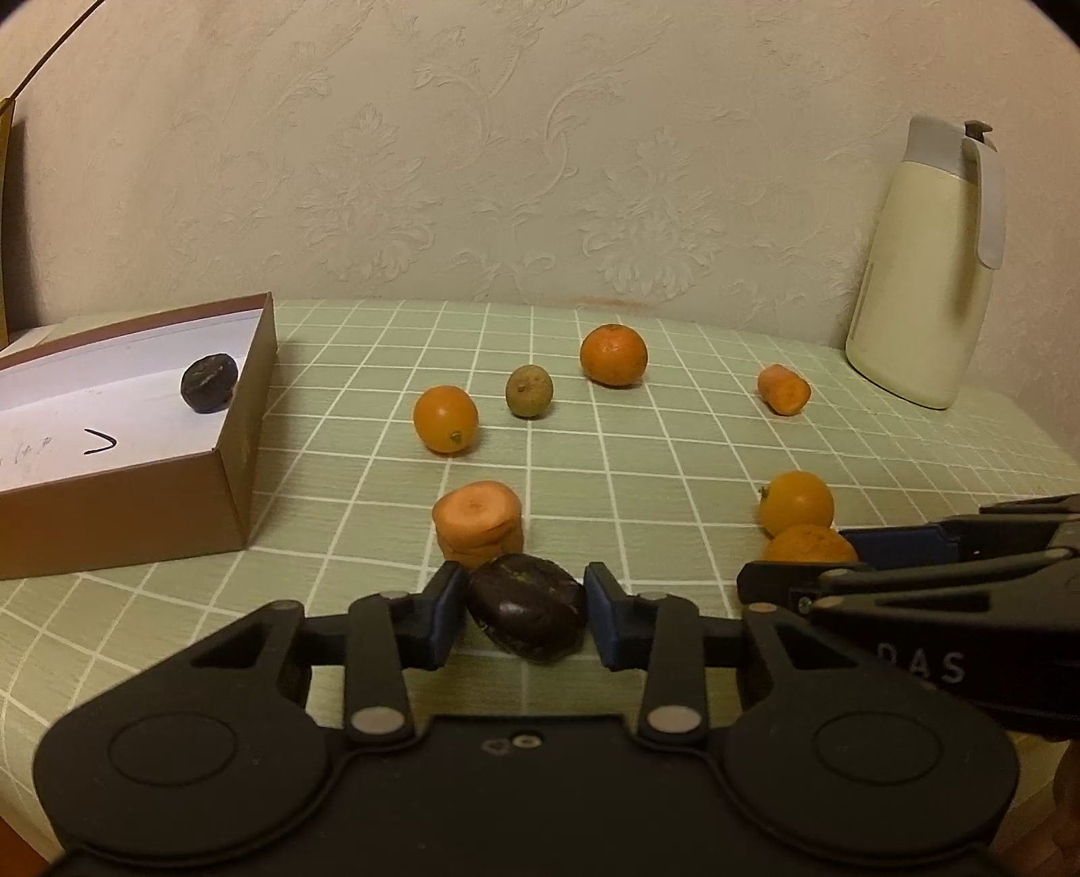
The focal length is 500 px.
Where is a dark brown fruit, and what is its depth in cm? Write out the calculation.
Position in the image: (523, 601)
Opposite edges: (514, 653), (540, 558)
Apparent size = √((540 − 514)² + (653 − 558)²) = 98 px
Actual size ≈ 2.9 cm
Depth = focal length × actual size / apparent size = 500 × 2.9 / 98 = 14.8 cm
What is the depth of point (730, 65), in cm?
32.7
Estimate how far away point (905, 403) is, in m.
0.364
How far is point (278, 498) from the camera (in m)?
0.202
